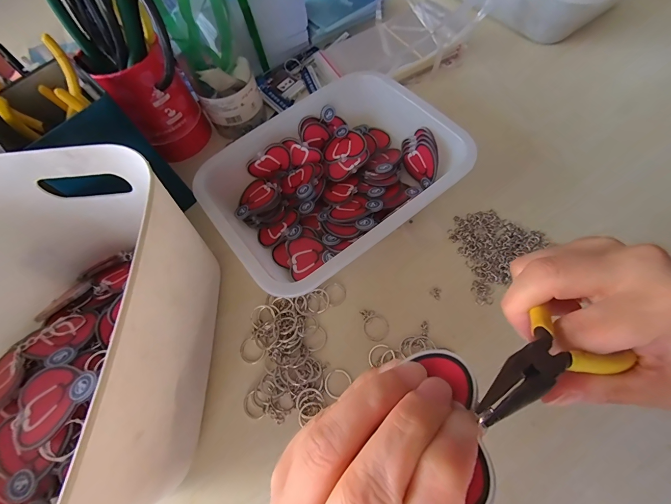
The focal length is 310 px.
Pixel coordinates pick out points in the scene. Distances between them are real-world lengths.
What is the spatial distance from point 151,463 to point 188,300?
10.7 cm

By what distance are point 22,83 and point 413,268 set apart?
15.42 inches

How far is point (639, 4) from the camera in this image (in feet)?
1.39

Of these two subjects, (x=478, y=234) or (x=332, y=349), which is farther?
(x=478, y=234)

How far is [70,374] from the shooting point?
218 mm

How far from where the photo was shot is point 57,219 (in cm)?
27.3

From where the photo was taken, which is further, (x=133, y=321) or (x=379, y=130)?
(x=379, y=130)

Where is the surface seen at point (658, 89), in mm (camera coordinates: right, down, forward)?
(459, -231, 437)

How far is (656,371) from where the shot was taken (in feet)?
0.44

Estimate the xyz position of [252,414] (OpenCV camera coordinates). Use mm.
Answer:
(-74, 146, 276)

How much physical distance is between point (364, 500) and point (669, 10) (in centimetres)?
70.1

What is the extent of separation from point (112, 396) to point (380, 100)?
1.191ft

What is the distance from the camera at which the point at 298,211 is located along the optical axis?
0.34m

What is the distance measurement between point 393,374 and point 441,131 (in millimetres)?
280

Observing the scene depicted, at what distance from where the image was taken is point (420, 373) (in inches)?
4.60

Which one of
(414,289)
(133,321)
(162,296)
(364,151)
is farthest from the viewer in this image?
(364,151)

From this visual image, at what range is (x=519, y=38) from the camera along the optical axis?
17.55 inches

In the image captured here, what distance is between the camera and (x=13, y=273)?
0.885ft

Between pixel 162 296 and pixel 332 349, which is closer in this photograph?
pixel 162 296

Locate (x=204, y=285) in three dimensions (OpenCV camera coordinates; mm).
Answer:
(-117, 30, 276)

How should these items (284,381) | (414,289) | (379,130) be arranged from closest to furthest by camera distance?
1. (284,381)
2. (414,289)
3. (379,130)

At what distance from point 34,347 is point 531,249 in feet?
1.48

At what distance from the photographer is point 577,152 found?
0.47 m
